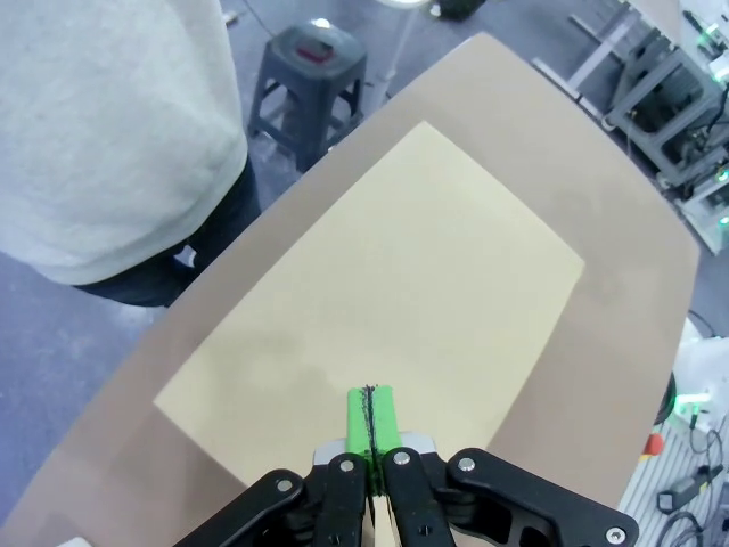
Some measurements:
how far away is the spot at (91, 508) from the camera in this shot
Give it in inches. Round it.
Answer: 12
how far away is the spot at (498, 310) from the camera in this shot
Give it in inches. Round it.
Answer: 13
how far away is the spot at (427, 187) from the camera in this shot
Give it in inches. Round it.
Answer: 14
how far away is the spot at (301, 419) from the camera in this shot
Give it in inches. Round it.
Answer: 11
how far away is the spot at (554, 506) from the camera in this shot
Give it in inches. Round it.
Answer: 3
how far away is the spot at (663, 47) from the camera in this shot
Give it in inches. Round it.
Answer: 69
